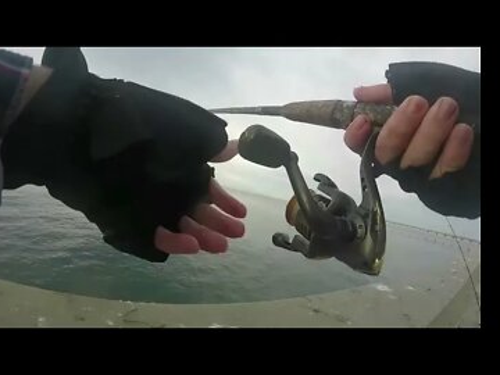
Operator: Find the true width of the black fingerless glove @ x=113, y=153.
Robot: 112 mm.
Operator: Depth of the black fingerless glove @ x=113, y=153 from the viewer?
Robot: 329 mm.
